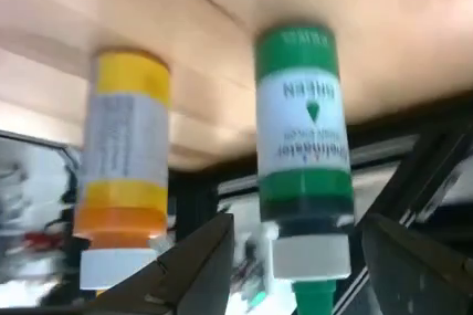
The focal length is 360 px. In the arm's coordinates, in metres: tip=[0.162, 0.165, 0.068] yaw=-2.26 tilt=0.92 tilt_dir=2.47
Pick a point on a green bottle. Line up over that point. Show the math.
Green bottle: pixel (301, 164)
Going straight down, the gripper lands at: (295, 10)
Error right in the image ≈ 0.000 m
Error up in the image ≈ -0.009 m
Image right, in the arm's axes = (cos(yaw), sin(yaw)) = (cos(-2.26), sin(-2.26)) = (-0.636, -0.772)
Image up, in the arm's axes = (-sin(yaw), cos(yaw)) = (0.772, -0.636)
Move = error right * image right + error up * image up = 0.000 * (-0.636, -0.772) + (-0.009) * (0.772, -0.636) = (-0.007, 0.006) m
New position = tip + move = (0.162, 0.165) + (-0.007, 0.006) = (0.155, 0.171) m
Distance to move = sqrt((-0.007)^2 + 0.006^2) = 0.009 m
Lined up to begin with (within 0.02 m)? 0.009 < 0.02, so yes
